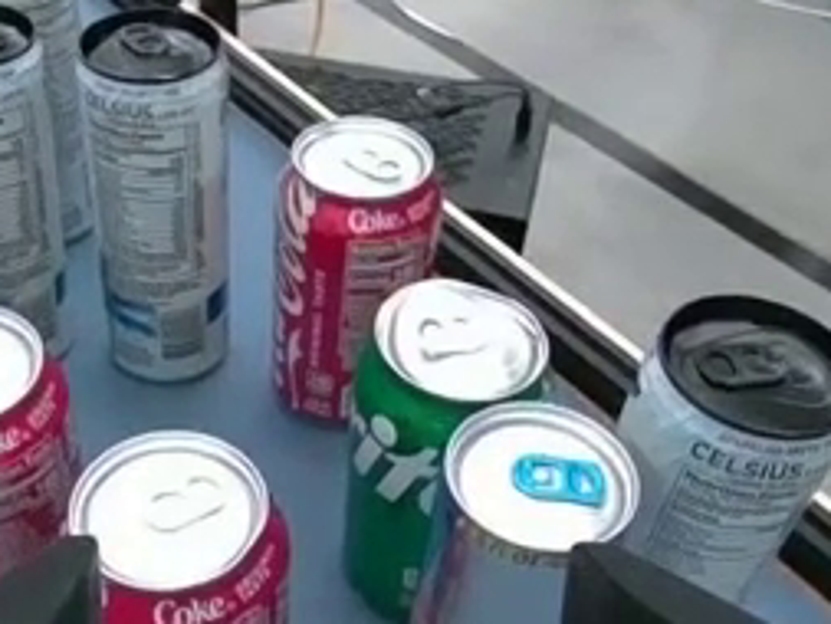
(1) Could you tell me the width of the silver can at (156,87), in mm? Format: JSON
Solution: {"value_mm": 52}
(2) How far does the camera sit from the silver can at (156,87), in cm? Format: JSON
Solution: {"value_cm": 38.2}
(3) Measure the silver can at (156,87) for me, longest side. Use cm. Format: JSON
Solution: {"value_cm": 15.7}
